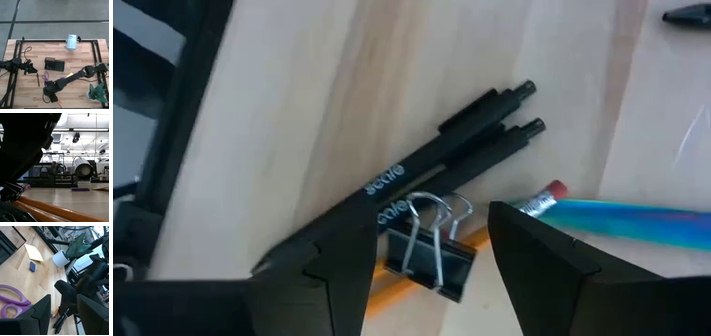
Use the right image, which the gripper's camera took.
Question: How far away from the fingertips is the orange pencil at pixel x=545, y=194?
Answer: 44 mm

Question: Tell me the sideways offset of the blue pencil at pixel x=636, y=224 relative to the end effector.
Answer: right 76 mm

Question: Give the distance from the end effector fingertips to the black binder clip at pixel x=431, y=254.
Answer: 15 mm

